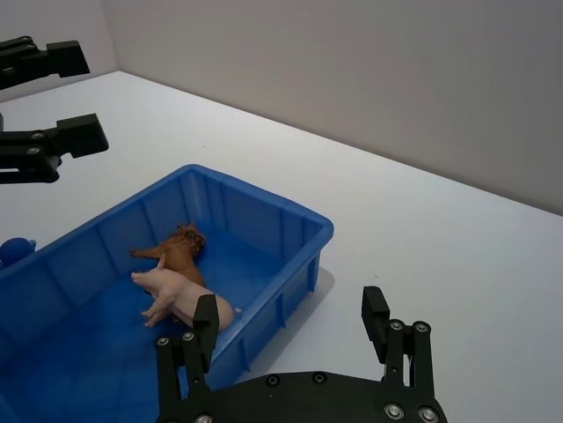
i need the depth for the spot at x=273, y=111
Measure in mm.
Around 602 millimeters.
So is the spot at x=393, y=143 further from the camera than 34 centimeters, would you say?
Yes.
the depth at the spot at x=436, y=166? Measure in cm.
Around 47.7 centimeters.
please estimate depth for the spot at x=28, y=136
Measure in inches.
Around 6.4 inches.
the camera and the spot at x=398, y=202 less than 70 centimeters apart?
Yes.
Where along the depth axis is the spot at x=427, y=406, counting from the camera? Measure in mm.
Around 102 millimeters.
